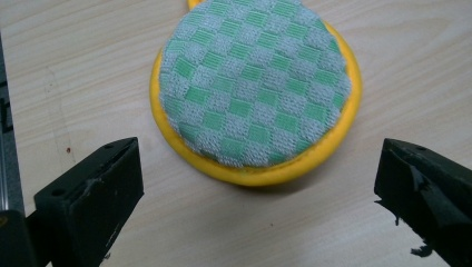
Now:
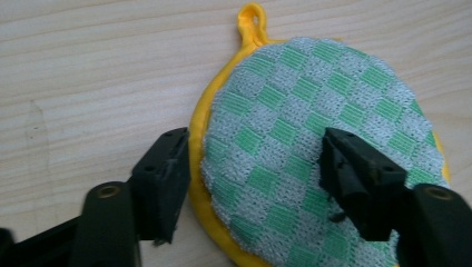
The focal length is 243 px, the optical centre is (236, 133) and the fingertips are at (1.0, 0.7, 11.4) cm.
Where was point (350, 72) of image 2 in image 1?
[263, 9]
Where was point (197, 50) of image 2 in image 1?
[159, 13]
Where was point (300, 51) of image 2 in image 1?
[223, 2]
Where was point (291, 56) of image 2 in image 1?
[217, 7]
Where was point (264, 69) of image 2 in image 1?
[196, 20]
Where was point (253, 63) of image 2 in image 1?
[189, 18]
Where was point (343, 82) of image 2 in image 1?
[259, 18]
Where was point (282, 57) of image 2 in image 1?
[210, 9]
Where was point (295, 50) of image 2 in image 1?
[220, 2]
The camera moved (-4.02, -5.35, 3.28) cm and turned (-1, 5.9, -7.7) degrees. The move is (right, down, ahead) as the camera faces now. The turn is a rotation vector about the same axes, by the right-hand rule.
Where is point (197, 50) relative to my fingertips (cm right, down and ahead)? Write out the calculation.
In image 1: (159, 13)
Lens distortion: small
Without the rotation = (159, 13) rotated by (1, -5.9, 7.7) degrees = (148, -8)
Disparity in y = -8 - 50 = -58 px
Pixels from centre = -8 - 133 = -141 px
Depth = (focal length * move down - pixels from centre * move ahead) / disparity = (243 * (-5.35) - (-141) * 3.28) / (-58) = (-1300.05 - (-462.48)) / (-58) = -837.57 / (-58) = 14.4 cm
Right of the camera = (x - centre x) * depth / focal length = (197 - 236) * 14.4 / 243 = -2.3 cm
Down from the camera = (y - centre y) * depth / focal length = (50 - 133) * 14.4 / 243 = -4.9 cm
From the fingertips = (right, down, depth) - fingertips = (-2.3, -4.9, 14.4) - (1.0, 0.7, 11.4) = (-3.3, -5.6, 3.0) cm
Between the fingers? no
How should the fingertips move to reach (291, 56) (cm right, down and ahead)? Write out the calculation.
In image 1: (217, 7)
Lens distortion: small
Without the rotation = (217, 7) rotated by (1, -5.9, 7.7) degrees = (209, -3)
Disparity in x = 209 - 291 = -82 px
Pixels from centre = 209 - 236 = -27 px
Depth = (focal length * move right - pixels from centre * move ahead) / disparity = (243 * (-4.02) - (-27) * 3.28) / (-82) = (-976.86 - (-88.56)) / (-82) = -888.3 / (-82) = 10.8 cm
Right of the camera = (x - centre x) * depth / focal length = (291 - 236) * 10.8 / 243 = 2.4 cm
Down from the camera = (y - centre y) * depth / focal length = (56 - 133) * 10.8 / 243 = -3.4 cm
From the fingertips = (right, down, depth) - fingertips = (2.4, -3.4, 10.8) - (1.0, 0.7, 11.4) = (1.4, -4.1, -0.6) cm
Between the fingers? no
